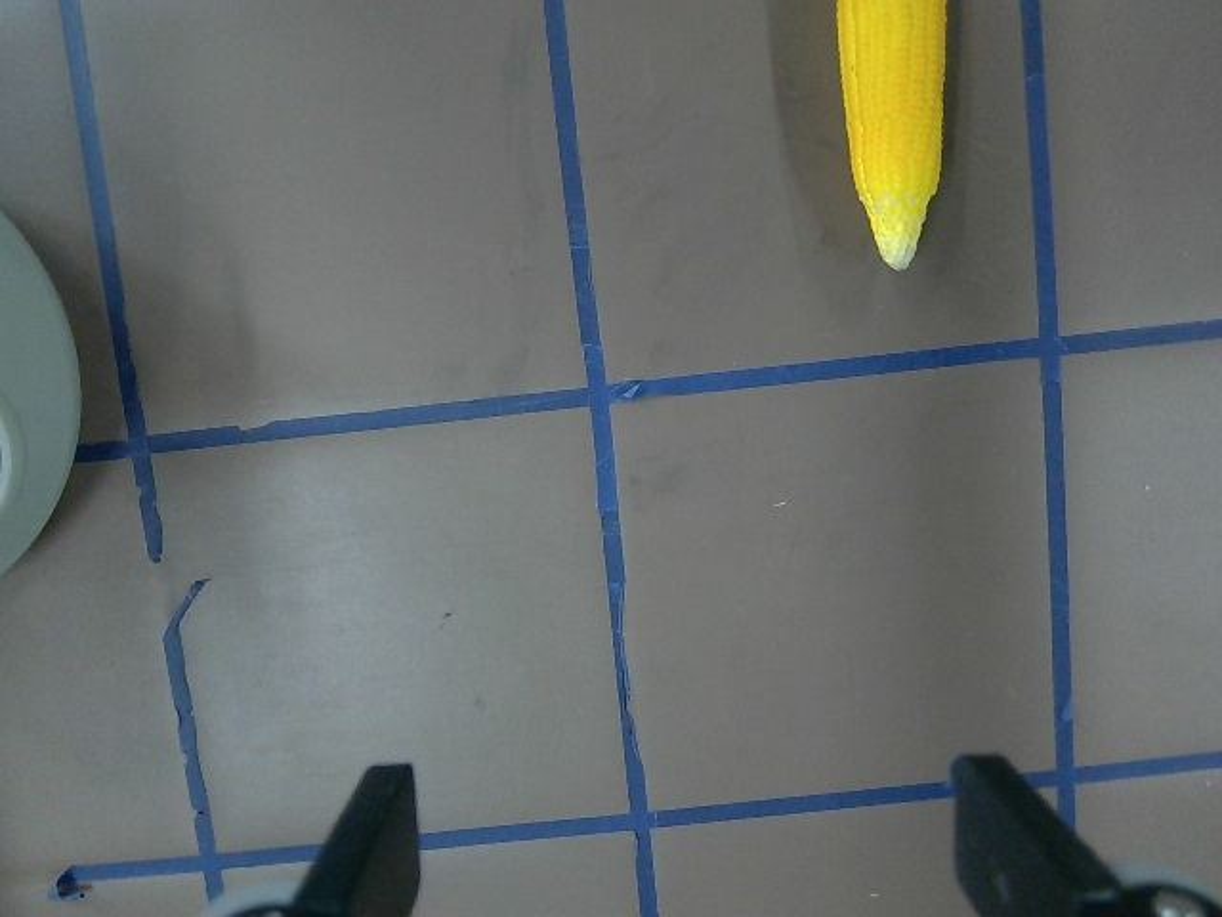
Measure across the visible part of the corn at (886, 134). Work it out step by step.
Physical size ≈ 4.1 cm
Edge pixels: (848, 134), (940, 134)
Apparent size = 940 - 848 = 92 px
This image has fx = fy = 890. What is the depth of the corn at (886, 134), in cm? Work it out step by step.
Distance from the camera = focal length · physical size / apparent size = 890 · 4.1 / 92 = 39.7 cm
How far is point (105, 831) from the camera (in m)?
0.498
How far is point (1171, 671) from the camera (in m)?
0.486
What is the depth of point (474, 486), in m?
0.470
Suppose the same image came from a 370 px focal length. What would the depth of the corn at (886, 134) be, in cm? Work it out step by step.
Distance from the camera = focal length · physical size / apparent size = 370 · 4.1 / 92 = 16.5 cm
